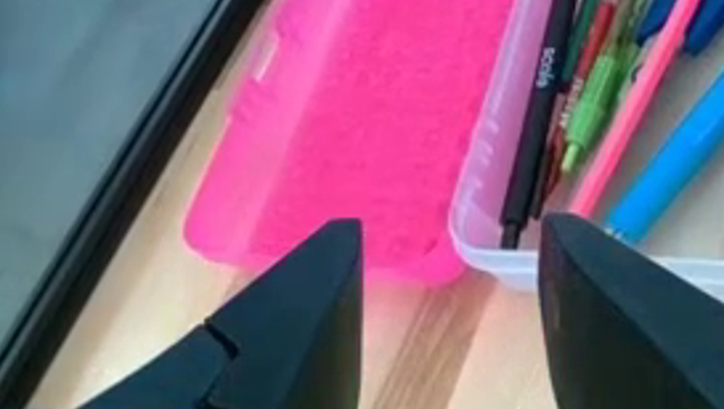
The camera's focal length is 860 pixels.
**Question:** What depth would a depth sensor at the camera report for pixel (698, 1)?
**Answer:** Roughly 30.4 cm from the viewpoint.

**Question:** distance from pixel (226, 179) to pixel (698, 1)?
**Answer:** Somewhere around 21.1 cm.

**Question:** Is pixel (701, 160) farther from the camera than pixel (226, 179), or is it the other way around?
**Answer:** Pixel (226, 179) lies farther out.

**Question:** Camera-to-pixel (49, 208) range?
**Answer:** It's 224.7 cm away.

**Question:** What is the distance between the camera and pixel (497, 118)?
**Answer:** Pixel (497, 118) sits about 30.7 cm away.

**Question:** What distance is pixel (67, 168) from the camera at?
**Answer:** It's 229.9 cm away.

